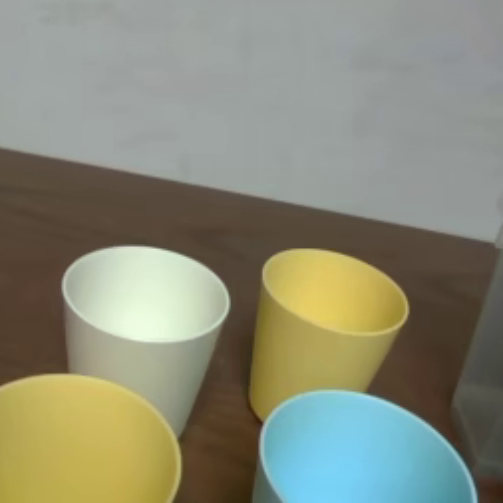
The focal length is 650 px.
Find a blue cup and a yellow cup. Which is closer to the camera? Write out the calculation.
Blue cup: at (364, 498), depth ~ 27.1 cm
Yellow cup: at (335, 305), depth ~ 35.8 cm
Depths: 27.1 < 35.8
Answer: blue cup
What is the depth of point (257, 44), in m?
0.526
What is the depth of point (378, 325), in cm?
33.5
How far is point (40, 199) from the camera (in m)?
0.537
